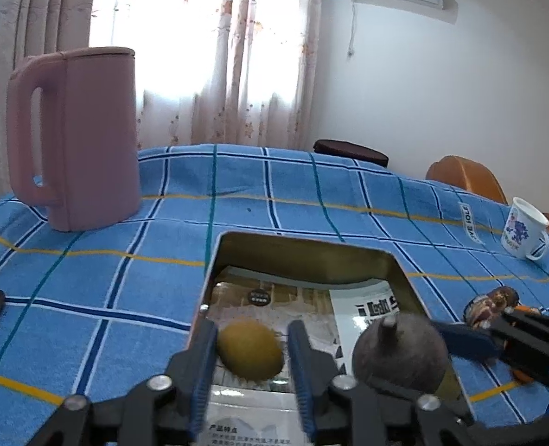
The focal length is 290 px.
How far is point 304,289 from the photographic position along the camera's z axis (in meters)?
0.237

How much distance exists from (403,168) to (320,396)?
263.6cm

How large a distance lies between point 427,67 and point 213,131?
6.561 ft

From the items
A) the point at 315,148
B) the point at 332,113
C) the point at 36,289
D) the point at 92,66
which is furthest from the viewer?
the point at 332,113

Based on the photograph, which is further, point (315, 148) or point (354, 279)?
point (315, 148)

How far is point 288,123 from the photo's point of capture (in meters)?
2.153

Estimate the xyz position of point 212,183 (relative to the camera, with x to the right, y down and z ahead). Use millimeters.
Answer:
(-89, -58, 402)

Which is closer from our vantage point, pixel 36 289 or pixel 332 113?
pixel 36 289

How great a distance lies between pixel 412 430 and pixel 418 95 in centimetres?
267.8

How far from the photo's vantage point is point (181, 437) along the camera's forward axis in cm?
5.7

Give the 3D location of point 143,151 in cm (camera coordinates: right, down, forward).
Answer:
(-21.3, -12.4, 42.5)

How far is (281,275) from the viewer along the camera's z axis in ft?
0.796

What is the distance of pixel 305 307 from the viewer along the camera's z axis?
22.0cm

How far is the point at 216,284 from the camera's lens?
0.224 m

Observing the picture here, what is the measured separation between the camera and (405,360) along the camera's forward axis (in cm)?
10.1

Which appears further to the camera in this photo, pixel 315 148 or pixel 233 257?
pixel 315 148

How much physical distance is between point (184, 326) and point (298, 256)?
0.359 feet

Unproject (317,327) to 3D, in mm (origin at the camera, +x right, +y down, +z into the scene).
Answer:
(33, 77, 201)

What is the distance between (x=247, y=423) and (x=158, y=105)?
1221mm

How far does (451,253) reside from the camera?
1.158ft

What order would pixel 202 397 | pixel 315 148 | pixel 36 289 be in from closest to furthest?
pixel 202 397 < pixel 36 289 < pixel 315 148

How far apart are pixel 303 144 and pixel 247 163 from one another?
2.211m

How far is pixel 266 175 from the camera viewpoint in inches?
16.59
